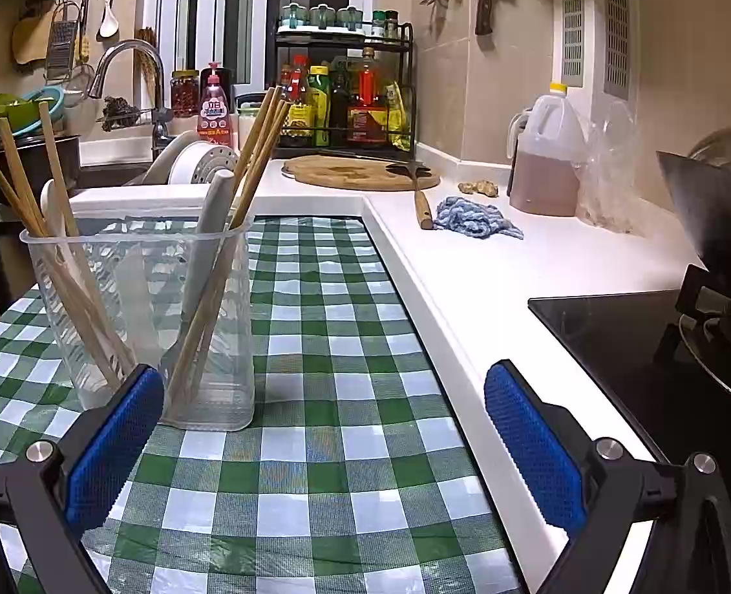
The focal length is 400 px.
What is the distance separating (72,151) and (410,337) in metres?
0.714

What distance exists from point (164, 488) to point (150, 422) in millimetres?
164

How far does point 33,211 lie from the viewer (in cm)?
17.2

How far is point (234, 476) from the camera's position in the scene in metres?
0.232

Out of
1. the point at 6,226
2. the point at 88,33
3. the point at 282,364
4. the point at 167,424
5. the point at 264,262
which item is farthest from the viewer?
the point at 88,33

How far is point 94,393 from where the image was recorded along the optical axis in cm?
24.1

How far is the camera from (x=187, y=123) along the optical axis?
1.033 meters

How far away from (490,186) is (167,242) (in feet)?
2.287

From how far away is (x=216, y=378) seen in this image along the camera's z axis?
9.86 inches

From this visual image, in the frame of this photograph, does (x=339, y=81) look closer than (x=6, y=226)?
No

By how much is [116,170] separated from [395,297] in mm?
950

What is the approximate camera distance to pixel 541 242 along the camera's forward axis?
0.536 m

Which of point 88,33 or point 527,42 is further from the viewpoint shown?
point 88,33

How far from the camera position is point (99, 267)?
0.197 metres

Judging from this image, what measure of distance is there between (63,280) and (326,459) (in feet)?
0.688

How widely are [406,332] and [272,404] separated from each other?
16.4cm

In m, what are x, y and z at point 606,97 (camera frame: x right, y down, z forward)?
(0.506, -0.382, 0.624)

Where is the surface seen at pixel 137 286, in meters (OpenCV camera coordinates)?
(-0.135, -0.004, 0.208)

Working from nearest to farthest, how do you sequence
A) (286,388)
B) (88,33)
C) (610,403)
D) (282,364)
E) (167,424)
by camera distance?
(610,403) → (167,424) → (286,388) → (282,364) → (88,33)

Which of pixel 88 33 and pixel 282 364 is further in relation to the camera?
pixel 88 33

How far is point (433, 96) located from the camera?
89.9 centimetres

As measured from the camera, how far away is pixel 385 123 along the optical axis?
1.018m

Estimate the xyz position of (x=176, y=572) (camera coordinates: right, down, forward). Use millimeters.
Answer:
(-97, 157, 162)
